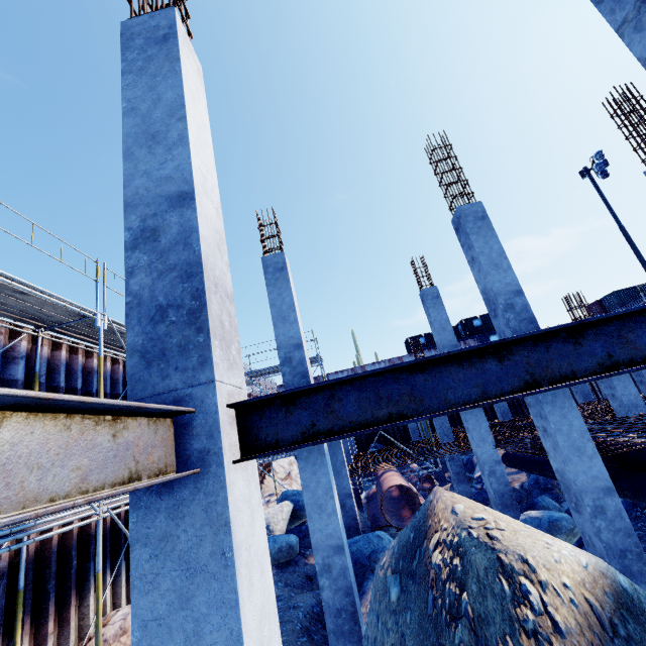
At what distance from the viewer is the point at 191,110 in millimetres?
3053

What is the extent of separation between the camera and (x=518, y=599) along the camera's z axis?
266 centimetres

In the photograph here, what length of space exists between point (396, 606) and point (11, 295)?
7.99 meters

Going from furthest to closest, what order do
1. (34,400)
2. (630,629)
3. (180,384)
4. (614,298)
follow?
(614,298)
(630,629)
(180,384)
(34,400)

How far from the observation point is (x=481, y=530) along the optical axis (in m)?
3.15

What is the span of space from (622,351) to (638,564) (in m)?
6.14

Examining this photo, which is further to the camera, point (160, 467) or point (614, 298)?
point (614, 298)

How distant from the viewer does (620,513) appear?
5.70 metres

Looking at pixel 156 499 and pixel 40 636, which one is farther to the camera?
pixel 40 636

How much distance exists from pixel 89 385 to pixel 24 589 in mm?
4281

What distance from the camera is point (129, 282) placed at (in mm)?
2402

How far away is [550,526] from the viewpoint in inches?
331

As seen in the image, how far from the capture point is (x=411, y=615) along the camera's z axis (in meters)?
3.53

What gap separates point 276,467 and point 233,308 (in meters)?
22.6

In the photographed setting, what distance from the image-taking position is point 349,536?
10391mm

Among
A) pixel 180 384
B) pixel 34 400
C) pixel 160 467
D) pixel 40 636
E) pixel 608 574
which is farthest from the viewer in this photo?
pixel 40 636

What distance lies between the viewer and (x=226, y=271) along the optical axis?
9.59ft

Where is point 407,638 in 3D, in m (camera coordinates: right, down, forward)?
(0.90, 3.37, 3.45)

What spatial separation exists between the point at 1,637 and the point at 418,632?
717 cm

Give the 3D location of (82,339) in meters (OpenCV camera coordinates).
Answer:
(-6.22, 0.43, 8.35)

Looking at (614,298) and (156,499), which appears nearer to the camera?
(156,499)

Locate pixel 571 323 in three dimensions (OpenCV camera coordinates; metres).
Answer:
(1.60, 0.00, 2.07)

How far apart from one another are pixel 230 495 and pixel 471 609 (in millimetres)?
2458
